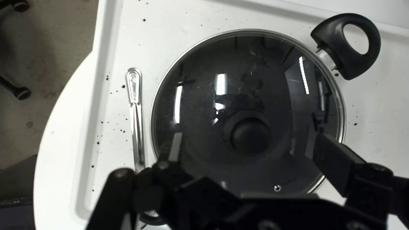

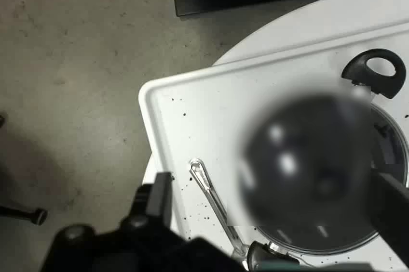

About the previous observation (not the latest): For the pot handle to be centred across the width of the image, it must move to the left.
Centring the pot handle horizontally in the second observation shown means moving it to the left.
